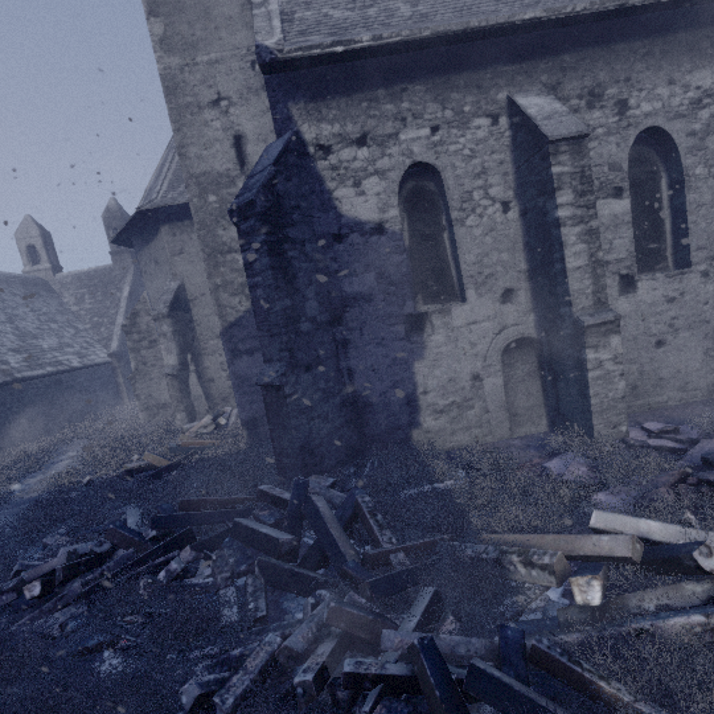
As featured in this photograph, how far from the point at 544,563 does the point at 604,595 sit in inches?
29.0

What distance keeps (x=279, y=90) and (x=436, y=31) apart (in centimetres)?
274

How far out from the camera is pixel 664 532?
3.81 m

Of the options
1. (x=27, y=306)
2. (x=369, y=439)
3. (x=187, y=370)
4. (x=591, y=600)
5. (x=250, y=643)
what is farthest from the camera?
(x=27, y=306)

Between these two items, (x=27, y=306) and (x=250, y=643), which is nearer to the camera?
(x=250, y=643)

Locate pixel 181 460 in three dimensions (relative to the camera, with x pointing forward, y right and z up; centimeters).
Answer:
(973, -401, -241)

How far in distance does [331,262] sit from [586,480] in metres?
5.43

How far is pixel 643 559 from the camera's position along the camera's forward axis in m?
3.59

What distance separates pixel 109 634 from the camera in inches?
164

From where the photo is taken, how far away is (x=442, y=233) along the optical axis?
820cm

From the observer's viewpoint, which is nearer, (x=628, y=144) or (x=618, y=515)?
(x=618, y=515)

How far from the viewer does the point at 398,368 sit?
8080 mm

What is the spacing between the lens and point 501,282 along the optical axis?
7999 millimetres

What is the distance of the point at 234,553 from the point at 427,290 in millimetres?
5648

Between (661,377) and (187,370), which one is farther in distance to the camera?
(187,370)

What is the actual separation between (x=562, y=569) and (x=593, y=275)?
501 cm

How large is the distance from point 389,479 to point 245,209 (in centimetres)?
490

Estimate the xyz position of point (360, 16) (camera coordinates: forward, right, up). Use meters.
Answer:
(7.93, 0.08, 6.08)

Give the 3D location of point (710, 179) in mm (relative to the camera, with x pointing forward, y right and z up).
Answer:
(7945, 6660, 3322)

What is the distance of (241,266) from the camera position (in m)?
10.2

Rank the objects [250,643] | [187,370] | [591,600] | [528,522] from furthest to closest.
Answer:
[187,370] → [528,522] → [250,643] → [591,600]

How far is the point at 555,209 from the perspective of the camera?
22.2 ft

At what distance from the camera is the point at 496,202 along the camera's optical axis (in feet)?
25.8
